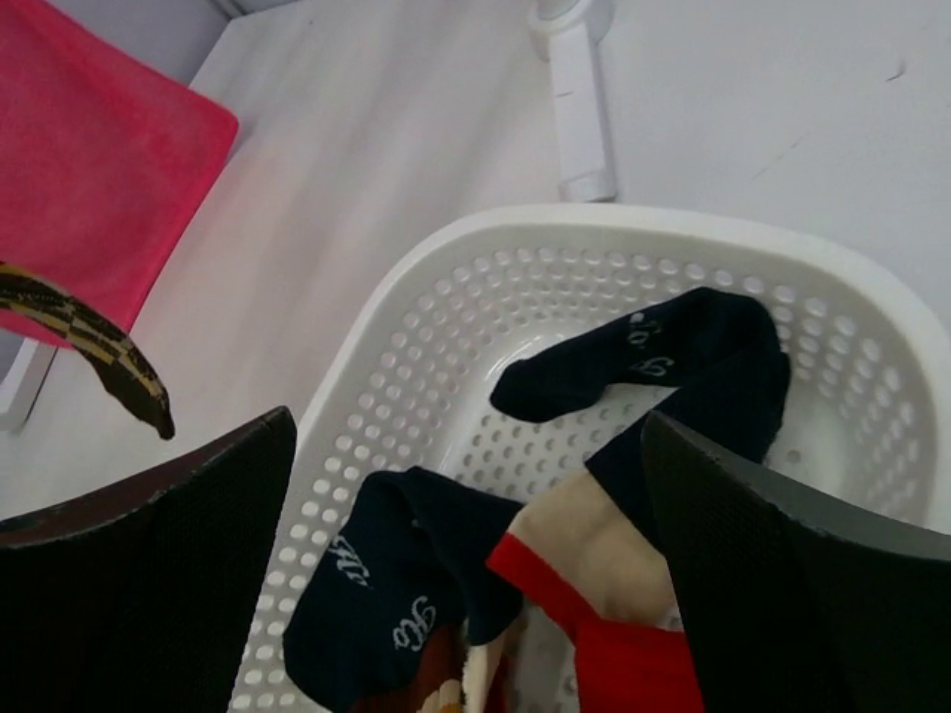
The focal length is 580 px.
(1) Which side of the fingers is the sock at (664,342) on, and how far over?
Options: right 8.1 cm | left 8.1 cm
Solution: right 8.1 cm
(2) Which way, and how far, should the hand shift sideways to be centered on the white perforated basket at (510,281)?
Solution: Right 1.9 cm.
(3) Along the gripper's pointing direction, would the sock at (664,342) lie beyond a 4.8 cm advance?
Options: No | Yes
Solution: Yes
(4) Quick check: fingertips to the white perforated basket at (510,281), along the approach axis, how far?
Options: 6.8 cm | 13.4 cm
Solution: 13.4 cm
